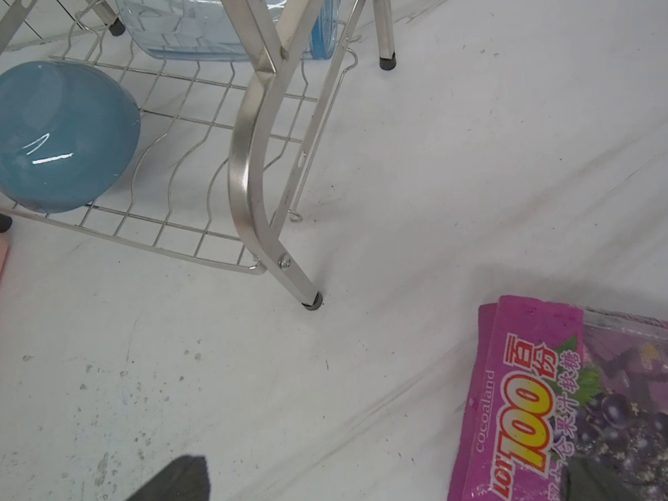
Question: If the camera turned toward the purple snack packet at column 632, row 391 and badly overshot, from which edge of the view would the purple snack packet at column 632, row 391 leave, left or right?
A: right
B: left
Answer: B

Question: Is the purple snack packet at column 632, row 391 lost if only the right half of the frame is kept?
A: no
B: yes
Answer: A

